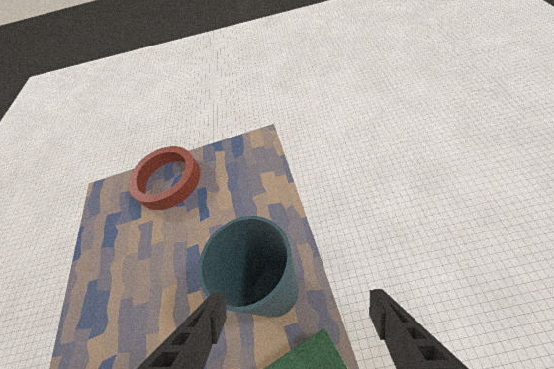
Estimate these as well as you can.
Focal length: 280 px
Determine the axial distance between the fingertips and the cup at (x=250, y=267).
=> About 0.157 m
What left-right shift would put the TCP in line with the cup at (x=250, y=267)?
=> Left 0.048 m
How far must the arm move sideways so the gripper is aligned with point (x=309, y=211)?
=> Right 0.018 m
